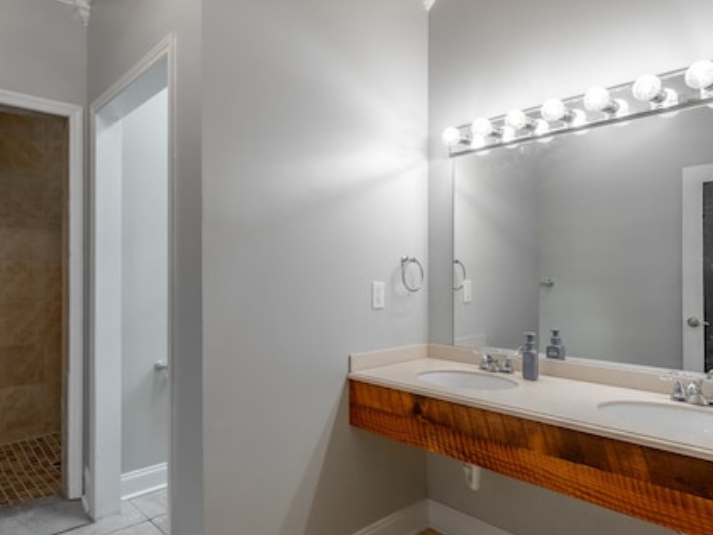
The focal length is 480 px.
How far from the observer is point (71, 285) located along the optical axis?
7.82 feet

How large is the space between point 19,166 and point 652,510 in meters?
4.01

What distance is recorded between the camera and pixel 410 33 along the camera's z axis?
2.34 meters

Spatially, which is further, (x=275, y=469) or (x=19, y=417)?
(x=19, y=417)

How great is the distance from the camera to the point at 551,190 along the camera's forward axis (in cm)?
207

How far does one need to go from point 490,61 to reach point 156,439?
2.59m

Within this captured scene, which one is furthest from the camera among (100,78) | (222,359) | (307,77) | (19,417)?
(19,417)

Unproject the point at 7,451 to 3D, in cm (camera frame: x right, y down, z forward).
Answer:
(-239, 126, 309)

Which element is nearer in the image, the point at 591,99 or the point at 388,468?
the point at 591,99

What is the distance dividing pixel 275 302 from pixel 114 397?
4.06 feet

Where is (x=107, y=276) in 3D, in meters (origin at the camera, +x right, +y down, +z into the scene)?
(-1.26, 0.05, 2.33)

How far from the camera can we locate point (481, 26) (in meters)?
2.24

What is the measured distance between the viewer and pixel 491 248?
2239mm

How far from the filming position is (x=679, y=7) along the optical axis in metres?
1.74

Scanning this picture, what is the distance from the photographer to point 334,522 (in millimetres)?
1935

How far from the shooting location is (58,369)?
3.43 metres

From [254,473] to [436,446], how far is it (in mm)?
654

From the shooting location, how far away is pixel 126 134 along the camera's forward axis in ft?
8.40

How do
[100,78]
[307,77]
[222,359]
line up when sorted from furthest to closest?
[100,78] > [307,77] > [222,359]

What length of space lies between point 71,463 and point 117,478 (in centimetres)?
28

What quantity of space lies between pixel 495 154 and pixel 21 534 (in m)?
2.78

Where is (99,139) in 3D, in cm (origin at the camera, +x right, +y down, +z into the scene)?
(-128, -63, 230)
